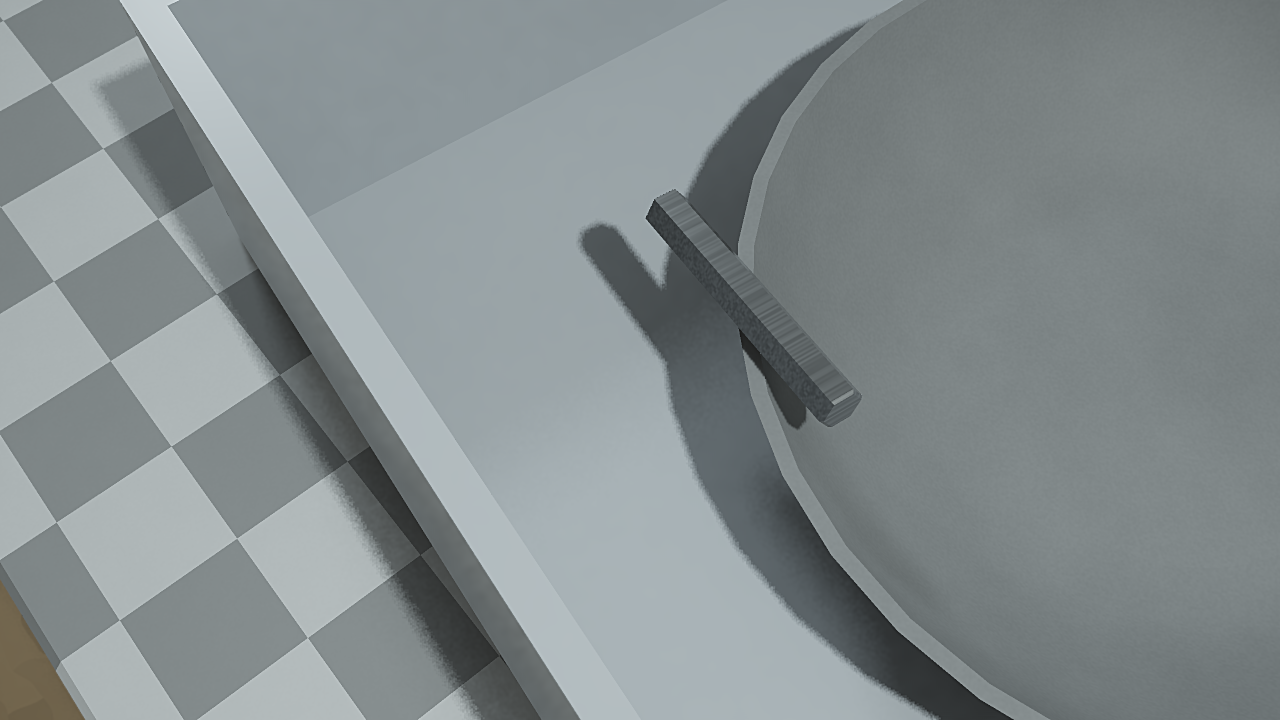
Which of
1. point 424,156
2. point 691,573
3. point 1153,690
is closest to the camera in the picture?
point 1153,690

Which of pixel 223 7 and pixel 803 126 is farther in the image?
pixel 803 126

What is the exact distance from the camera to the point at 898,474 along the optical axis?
0.248 m

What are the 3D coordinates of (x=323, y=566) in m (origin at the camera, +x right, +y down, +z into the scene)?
(-0.063, 0.041, 0.257)

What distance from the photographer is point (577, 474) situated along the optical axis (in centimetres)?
26.2

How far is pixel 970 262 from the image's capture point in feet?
0.920

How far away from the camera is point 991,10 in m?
0.277

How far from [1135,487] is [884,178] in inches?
3.19

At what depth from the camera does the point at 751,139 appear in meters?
0.303

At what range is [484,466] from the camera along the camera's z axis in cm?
26.3

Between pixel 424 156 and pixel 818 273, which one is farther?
pixel 424 156

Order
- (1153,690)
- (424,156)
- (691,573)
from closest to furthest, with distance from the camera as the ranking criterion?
(1153,690) < (691,573) < (424,156)

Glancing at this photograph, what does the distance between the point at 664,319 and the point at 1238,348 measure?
121 mm

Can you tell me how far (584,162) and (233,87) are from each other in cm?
8.3

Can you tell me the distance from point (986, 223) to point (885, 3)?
0.073 metres

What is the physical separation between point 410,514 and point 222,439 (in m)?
0.044

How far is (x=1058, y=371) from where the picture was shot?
0.878ft

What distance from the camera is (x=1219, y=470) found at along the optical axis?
257 millimetres

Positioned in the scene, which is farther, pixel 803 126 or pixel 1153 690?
pixel 803 126

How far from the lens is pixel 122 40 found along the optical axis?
32.4 centimetres

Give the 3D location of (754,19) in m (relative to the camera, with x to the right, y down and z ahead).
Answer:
(0.029, -0.085, 0.321)

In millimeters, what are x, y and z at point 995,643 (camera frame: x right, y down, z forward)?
(62, 49, 223)

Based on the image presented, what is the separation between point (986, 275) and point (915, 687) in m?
0.091
